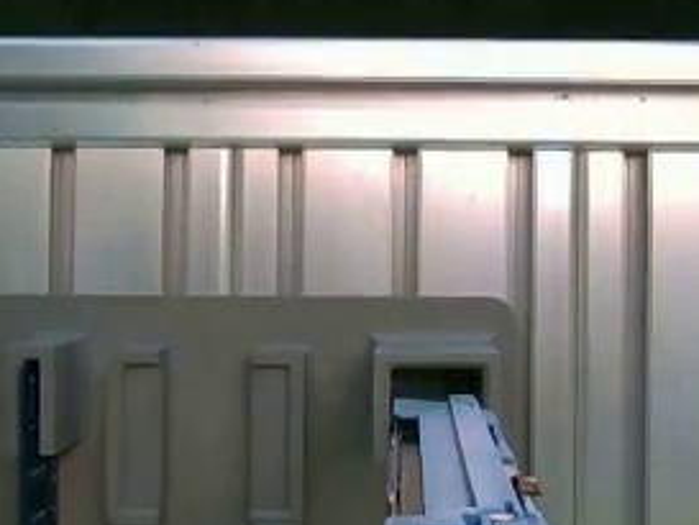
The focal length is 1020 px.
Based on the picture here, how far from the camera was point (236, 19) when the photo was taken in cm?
116.3

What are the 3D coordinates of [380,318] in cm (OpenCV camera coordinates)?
(1.1, 1.9, 34.4)

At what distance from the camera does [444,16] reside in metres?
1.152

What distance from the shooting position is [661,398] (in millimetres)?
347

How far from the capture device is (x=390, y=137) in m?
0.349

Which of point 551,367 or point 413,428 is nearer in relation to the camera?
point 413,428

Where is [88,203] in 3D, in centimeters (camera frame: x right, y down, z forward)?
(-8.9, -2.1, 35.4)

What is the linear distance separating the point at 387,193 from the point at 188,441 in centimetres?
10.7

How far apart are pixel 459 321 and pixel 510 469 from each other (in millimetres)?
148

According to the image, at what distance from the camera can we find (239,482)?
34.4 centimetres

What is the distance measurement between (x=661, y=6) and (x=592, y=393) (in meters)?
0.909

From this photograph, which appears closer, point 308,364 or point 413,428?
point 413,428

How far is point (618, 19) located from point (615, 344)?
88.4 centimetres

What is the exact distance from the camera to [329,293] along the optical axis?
0.350m

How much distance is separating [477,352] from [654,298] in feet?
0.250

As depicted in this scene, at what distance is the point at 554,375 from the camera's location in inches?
13.71

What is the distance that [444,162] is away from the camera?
349 mm

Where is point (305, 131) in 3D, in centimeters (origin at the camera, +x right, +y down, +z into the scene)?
(-1.5, -4.5, 35.0)

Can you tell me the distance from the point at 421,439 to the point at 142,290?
156 millimetres

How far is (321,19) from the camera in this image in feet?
3.800
